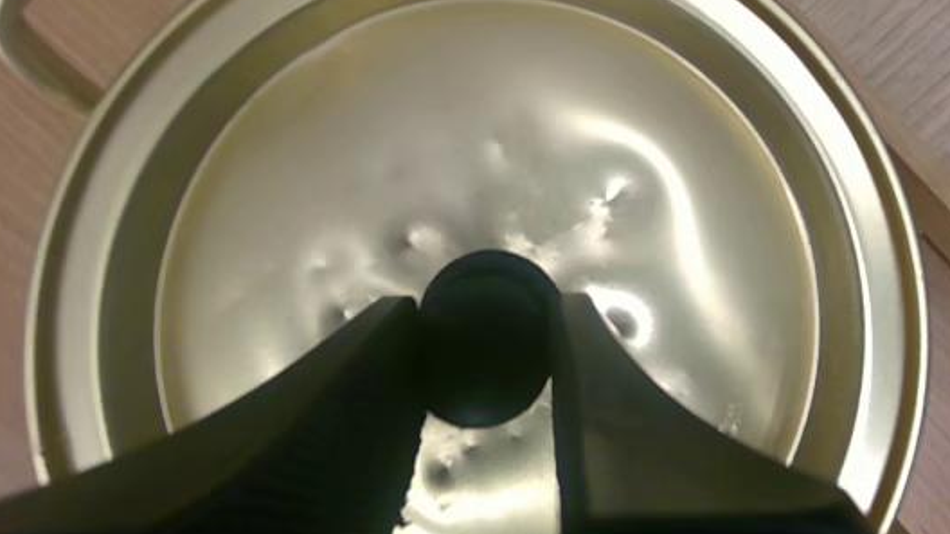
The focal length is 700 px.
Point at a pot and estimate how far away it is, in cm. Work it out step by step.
Location: (425, 81)
Edges: (71, 160), (920, 274)
Span in pixels = √((920 - 71)² + (274 - 160)²) = 857 px
Physical span ≈ 16.4 cm
Depth = focal length · physical span / span in pixels = 700 · 16.4 / 857 = 13.4 cm
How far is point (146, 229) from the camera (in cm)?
13.4
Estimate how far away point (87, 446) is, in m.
0.128
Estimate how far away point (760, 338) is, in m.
0.141
